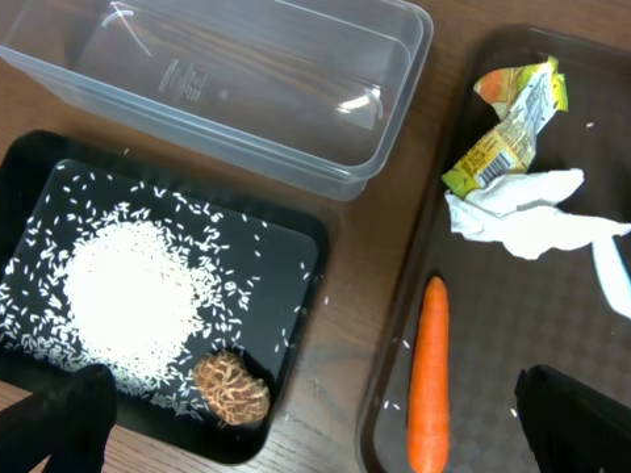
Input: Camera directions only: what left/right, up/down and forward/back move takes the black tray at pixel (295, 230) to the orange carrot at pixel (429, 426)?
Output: 98 mm to the right / 140 mm down / 58 mm back
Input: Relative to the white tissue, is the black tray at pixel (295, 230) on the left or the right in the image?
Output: Left
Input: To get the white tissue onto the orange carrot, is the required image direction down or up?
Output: Down
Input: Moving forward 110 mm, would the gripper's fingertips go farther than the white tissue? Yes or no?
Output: No
